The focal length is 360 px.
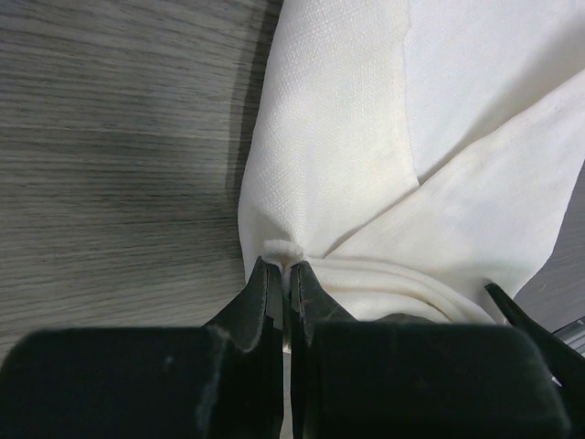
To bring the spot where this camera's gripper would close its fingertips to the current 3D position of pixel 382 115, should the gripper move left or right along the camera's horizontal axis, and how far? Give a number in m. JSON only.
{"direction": "right", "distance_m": 0.044}

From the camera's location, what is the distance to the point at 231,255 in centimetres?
15.7

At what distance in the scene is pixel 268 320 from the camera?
8.4 centimetres

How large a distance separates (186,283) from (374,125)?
109 millimetres

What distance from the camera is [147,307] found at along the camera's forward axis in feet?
0.48

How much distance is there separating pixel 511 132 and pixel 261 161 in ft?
0.54

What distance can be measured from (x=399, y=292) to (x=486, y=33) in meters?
0.14

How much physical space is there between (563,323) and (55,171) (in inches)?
24.91

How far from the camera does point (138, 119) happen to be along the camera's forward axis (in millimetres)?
116

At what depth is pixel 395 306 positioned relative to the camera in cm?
19.9

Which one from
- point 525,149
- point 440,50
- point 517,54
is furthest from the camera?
point 525,149

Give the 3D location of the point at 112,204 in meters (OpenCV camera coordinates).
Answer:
(-0.062, -0.006, 0.123)

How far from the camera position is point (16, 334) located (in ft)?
0.41

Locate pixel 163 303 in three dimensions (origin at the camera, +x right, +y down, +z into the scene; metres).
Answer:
(-0.054, 0.034, 0.149)

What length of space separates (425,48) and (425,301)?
0.451 feet

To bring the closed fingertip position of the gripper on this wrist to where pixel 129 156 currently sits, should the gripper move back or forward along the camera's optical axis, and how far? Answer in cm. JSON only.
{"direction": "back", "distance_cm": 3.0}

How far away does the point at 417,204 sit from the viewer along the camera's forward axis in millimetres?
197

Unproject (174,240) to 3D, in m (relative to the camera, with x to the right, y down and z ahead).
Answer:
(-0.047, 0.008, 0.140)

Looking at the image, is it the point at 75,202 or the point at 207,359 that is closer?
the point at 207,359

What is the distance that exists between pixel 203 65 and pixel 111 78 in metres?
0.03

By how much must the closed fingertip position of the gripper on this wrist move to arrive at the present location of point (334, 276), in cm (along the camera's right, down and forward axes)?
(2.3, 0.9, 2.8)

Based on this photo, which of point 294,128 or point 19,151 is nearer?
point 19,151

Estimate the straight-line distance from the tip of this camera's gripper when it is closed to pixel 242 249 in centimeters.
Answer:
1.9

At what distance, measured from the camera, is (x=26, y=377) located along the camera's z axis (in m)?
0.03

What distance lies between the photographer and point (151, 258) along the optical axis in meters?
0.14

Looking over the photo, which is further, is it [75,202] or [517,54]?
[517,54]

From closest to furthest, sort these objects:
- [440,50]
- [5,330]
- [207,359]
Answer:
[207,359] < [5,330] < [440,50]
